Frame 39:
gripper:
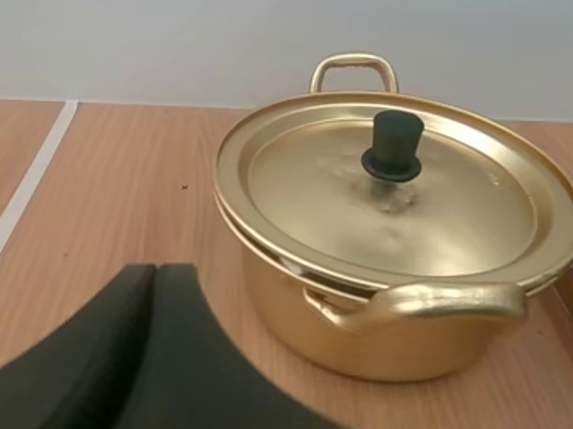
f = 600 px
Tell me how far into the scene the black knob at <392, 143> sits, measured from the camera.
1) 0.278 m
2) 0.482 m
1

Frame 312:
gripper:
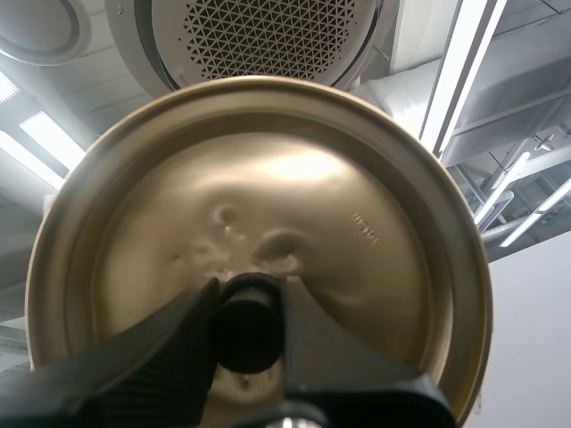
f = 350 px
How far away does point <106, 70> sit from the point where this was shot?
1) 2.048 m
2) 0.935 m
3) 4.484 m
1

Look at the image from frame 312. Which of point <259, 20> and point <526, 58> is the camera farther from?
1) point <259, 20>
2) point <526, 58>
2

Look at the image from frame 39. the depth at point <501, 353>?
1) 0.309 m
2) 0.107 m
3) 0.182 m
1

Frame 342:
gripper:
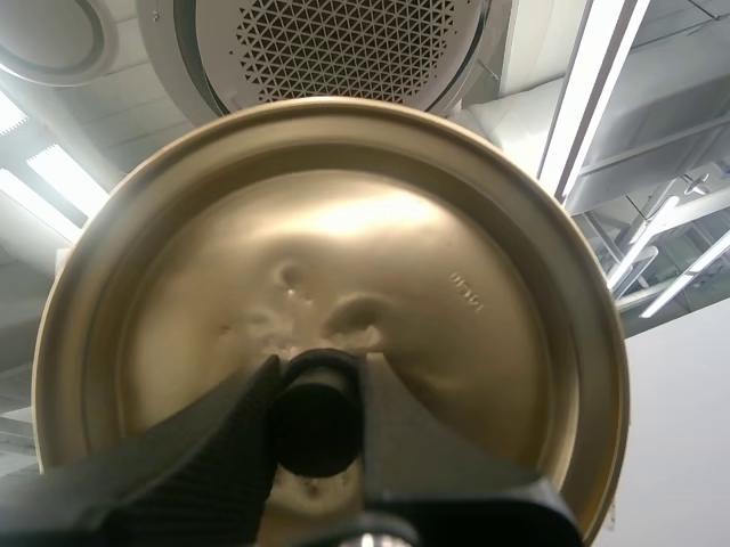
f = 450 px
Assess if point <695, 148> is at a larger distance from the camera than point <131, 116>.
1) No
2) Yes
2

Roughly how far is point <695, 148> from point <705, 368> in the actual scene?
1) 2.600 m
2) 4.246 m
1

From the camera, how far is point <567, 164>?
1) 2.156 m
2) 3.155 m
1

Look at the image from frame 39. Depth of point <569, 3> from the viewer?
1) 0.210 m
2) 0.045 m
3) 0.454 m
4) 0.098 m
3

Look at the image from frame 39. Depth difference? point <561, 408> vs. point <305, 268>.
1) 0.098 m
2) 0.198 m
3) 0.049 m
3

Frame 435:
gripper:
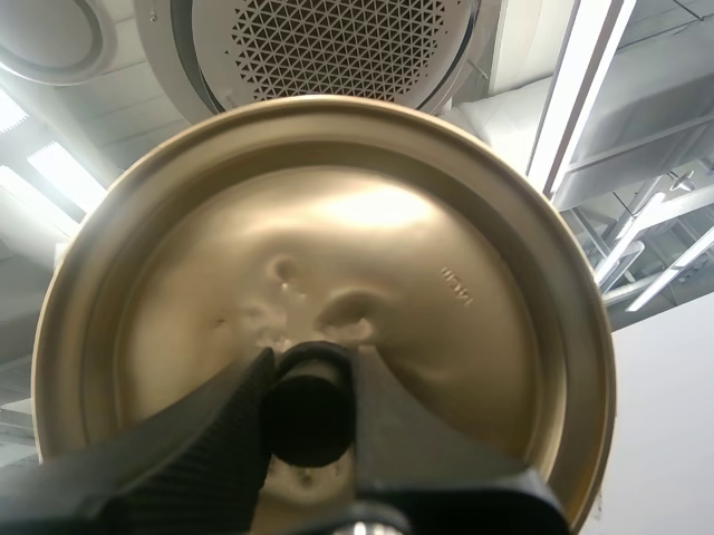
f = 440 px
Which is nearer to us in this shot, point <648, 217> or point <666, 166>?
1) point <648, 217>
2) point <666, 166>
2

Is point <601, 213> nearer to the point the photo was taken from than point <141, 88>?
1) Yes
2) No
2

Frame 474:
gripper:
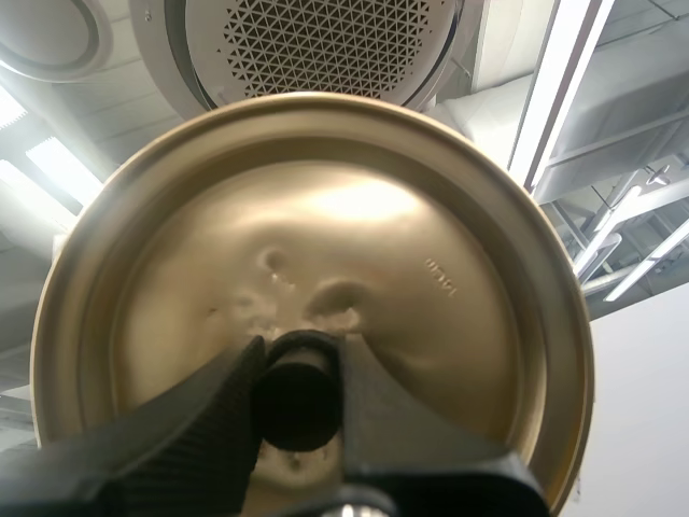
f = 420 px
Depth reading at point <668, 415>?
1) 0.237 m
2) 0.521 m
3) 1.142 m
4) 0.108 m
2

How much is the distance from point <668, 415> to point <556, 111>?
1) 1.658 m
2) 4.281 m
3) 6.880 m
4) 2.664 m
1

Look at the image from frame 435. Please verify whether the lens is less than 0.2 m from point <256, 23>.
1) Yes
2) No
2

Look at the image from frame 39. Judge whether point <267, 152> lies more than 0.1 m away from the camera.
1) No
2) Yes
2

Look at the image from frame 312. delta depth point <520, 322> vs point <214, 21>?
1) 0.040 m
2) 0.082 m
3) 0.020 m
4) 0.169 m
4

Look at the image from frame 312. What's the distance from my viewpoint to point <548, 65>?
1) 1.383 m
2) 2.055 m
2

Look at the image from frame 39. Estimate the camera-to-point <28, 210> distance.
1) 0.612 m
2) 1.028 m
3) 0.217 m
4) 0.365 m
4

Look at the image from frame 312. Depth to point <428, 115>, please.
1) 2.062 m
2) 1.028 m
1

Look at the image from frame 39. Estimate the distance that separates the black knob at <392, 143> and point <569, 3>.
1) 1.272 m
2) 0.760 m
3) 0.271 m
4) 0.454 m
3

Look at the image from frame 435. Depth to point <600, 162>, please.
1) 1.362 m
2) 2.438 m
2

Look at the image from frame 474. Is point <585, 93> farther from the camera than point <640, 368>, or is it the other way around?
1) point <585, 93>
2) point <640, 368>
1

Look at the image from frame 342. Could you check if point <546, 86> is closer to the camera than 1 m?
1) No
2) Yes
1

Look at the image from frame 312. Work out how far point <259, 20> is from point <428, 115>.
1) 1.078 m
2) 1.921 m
2

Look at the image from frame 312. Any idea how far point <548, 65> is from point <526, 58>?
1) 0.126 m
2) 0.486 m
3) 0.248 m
1

